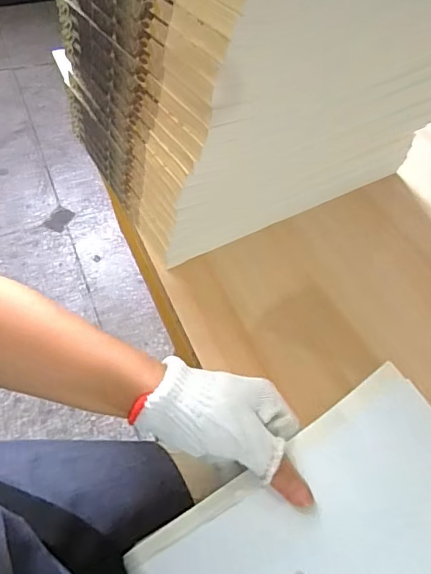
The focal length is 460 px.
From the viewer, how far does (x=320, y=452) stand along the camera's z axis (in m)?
0.347

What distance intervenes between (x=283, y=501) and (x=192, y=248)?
0.814 feet

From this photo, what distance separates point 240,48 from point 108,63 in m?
0.175

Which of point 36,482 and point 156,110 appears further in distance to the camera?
point 36,482

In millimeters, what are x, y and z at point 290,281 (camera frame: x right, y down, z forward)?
(80, -10, 520)

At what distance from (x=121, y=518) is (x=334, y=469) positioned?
0.260 metres

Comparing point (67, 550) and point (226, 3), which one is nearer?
point (226, 3)

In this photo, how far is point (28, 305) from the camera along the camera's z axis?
0.347m

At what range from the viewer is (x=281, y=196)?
0.532 metres

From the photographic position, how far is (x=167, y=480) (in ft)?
1.759

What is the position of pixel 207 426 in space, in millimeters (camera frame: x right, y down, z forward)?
(-7, 90, 328)

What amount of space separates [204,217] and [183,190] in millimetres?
74

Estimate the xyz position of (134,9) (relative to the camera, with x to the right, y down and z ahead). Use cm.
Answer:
(-6.5, -22.4, 33.5)

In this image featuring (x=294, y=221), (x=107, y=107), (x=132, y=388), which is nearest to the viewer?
(x=132, y=388)

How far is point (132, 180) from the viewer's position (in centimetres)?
47.7

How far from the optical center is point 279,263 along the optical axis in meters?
0.530

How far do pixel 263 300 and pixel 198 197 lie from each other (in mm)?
139

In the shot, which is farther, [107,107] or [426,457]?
[107,107]

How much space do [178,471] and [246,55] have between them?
43.9cm

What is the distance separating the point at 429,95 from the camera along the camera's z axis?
20.48 inches

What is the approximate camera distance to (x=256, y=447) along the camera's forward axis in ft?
1.094

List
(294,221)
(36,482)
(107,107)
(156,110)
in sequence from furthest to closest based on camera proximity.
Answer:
(294,221), (36,482), (107,107), (156,110)

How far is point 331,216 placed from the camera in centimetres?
58.7
